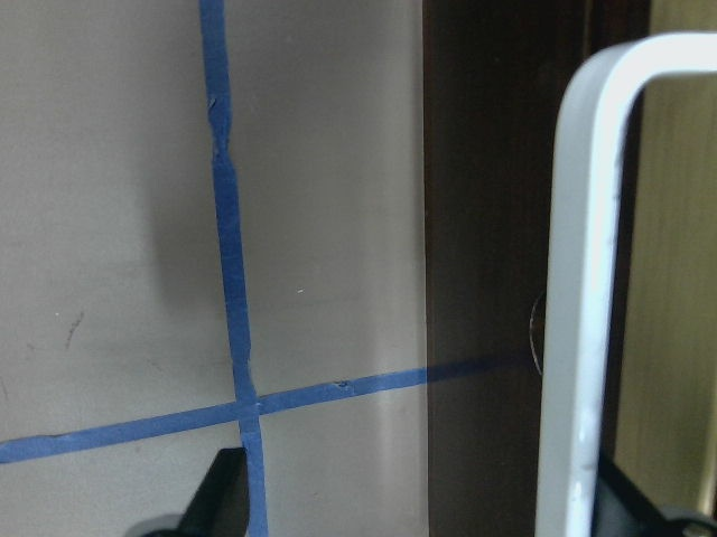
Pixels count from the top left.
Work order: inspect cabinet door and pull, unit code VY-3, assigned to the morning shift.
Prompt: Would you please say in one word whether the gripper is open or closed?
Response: Open

Prompt: Looking at this photo, what's the depth of the point at (215, 317)?
Response: 9.7 inches

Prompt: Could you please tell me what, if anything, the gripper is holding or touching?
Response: The right finger is partly hidden behind the white curved bar and may be touching it, but nothing is clearly gripped.

Prompt: Is the white handle located at (574, 314) out past 3 inches from the camera? Reply YES or NO.
Response: YES

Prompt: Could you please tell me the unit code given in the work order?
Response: VY-3

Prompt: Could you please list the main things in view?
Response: Blue tape lines, a grey surface, a dark brown panel, a white curved bar and black gripper fingers

Prompt: The point at (26, 50) is how far from the camera?
Response: 7.9 inches

Prompt: What distance is the point at (412, 505) from the camera at?
Response: 12.0 inches

